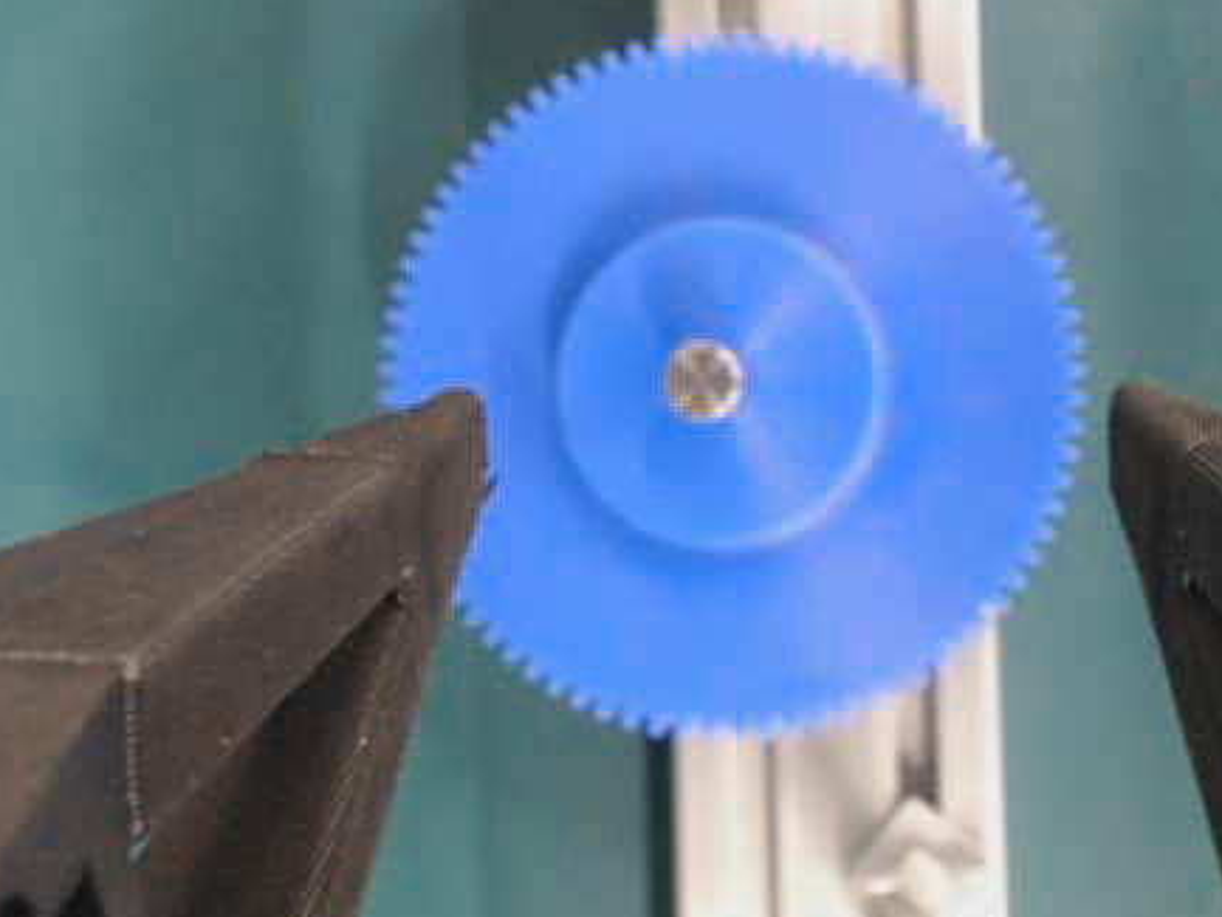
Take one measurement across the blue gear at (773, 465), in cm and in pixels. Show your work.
Actual size ~ 12.4 cm
Edge pixels: (620, 54), (863, 704)
Size in pixels = sqrt((863 - 620)**2 + (704 - 54)**2) = 694 px
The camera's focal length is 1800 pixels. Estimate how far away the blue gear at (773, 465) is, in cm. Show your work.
Depth = focal length * actual size / size in pixels = 1800 * 12.4 / 694 = 32.2 cm
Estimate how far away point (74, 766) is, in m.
0.093
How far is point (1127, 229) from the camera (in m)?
0.364
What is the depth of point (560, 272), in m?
0.319
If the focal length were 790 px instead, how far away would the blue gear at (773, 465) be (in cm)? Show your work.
Depth = focal length * actual size / size in pixels = 790 * 12.4 / 694 = 14.1 cm
